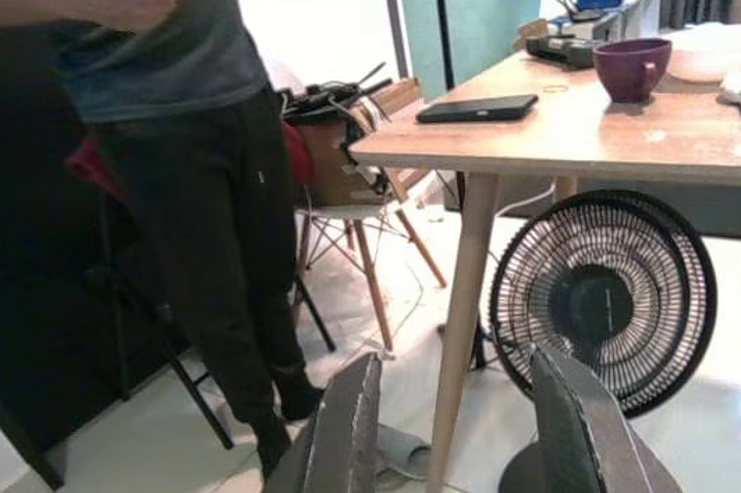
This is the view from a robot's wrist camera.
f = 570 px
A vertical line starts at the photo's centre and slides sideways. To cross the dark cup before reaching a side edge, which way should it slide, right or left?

Right.

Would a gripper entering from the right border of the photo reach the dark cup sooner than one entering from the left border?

Yes.

